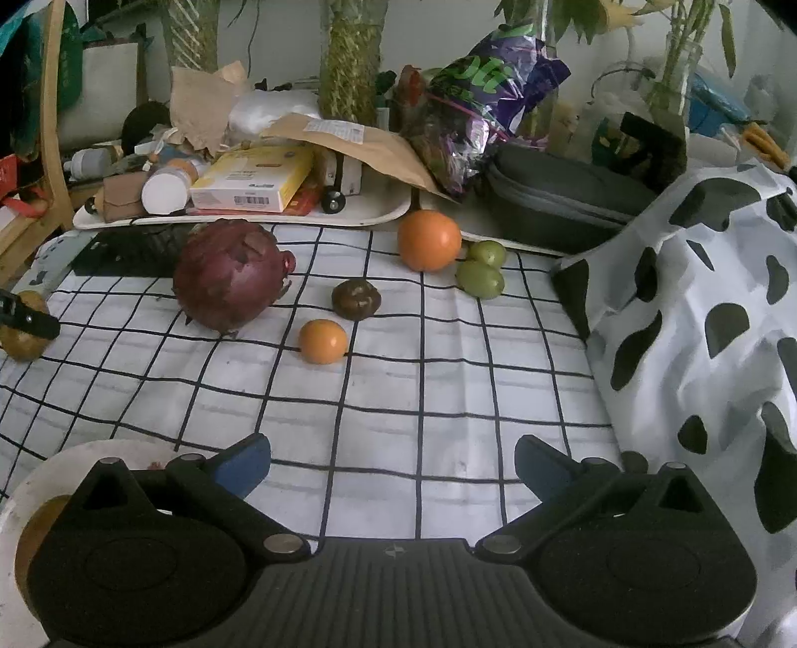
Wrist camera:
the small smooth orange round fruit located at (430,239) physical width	0.050 m
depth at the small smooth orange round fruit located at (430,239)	0.278 m
